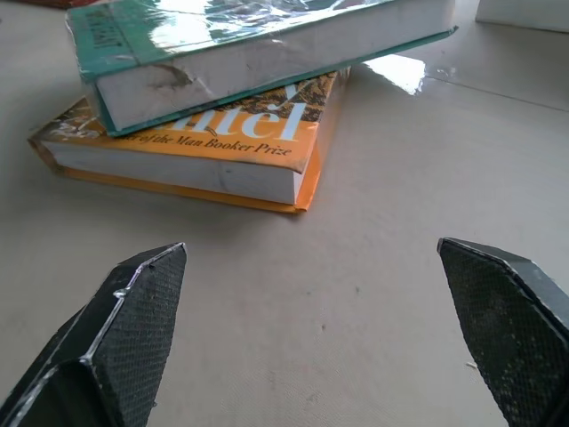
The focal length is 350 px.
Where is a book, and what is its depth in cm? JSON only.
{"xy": [253, 151], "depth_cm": 16.8}
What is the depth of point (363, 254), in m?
0.171
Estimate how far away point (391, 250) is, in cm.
17.1
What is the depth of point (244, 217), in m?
0.191
